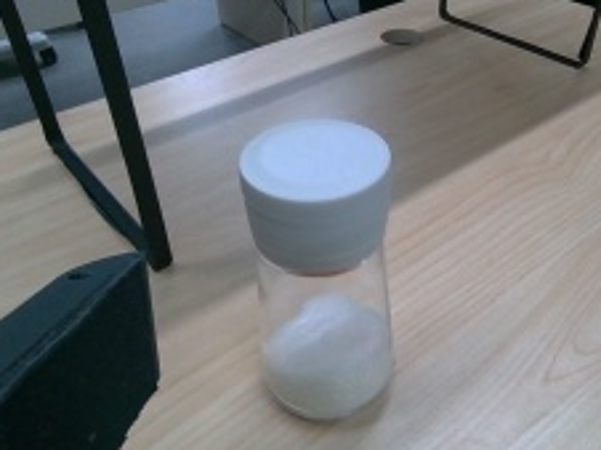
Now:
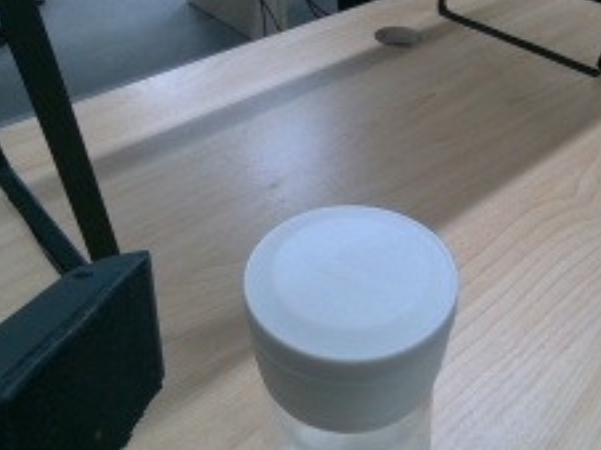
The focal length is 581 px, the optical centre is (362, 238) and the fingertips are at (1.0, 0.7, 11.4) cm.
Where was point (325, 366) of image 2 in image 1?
[298, 207]
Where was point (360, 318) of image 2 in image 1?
[315, 178]
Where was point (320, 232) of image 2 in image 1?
[297, 134]
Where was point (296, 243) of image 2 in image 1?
[278, 139]
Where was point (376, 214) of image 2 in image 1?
[340, 124]
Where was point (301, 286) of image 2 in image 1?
[281, 161]
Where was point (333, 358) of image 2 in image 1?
[303, 200]
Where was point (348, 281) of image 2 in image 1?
[309, 159]
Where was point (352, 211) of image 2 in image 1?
[321, 122]
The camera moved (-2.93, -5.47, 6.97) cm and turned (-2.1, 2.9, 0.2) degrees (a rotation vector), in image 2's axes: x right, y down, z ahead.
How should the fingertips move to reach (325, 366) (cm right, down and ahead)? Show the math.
Same point in image 1: (298, 207)
Lens distortion: small
With the camera's turn undone = (298, 207) rotated by (2.1, -2.9, -0.2) degrees = (268, 186)
Disparity in y = 186 − 366 = -180 px
Pixels from centre = 186 − 238 = -52 px
Depth = (focal length × move down − pixels from centre × move ahead) / disparity = (581 × (-5.47) − (-52) × 6.97) / (-180) = (-3178.07 − (-362.44)) / (-180) = -2815.63 / (-180) = 15.6 cm
Right of the camera = (x − centre x) × depth / focal length = (325 − 362) × 15.6 / 581 = -1.0 cm
Down from the camera = (y − centre y) × depth / focal length = (366 − 238) × 15.6 / 581 = 3.4 cm
From the fingertips = (right, down, depth) − fingertips = (-1.0, 3.4, 15.6) − (1.0, 0.7, 11.4) = (-2.0, 2.7, 4.2) cm
If I closed now, would that point be between the fingertips? no
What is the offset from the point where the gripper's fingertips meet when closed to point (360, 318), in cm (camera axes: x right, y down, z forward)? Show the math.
Same point in image 1: (315, 178)
Lens distortion: small
With the camera's turn undone = (315, 178) rotated by (2.1, -2.9, -0.2) degrees = (285, 156)
Disparity in y = 156 − 318 = -162 px
Pixels from centre = 156 − 238 = -82 px
Depth = (focal length × move down − pixels from centre × move ahead) / disparity = (581 × (-5.47) − (-82) × 6.97) / (-162) = (-3178.07 − (-571.54)) / (-162) = -2606.53 / (-162) = 16.1 cm
Right of the camera = (x − centre x) × depth / focal length = (360 − 362) × 16.1 / 581 = -0.1 cm
Down from the camera = (y − centre y) × depth / focal length = (318 − 238) × 16.1 / 581 = 2.2 cm
From the fingertips = (right, down, depth) − fingertips = (-0.1, 2.2, 16.1) − (1.0, 0.7, 11.4) = (-1.1, 1.5, 4.7) cm
If I closed now, would that point be between the fingertips? no
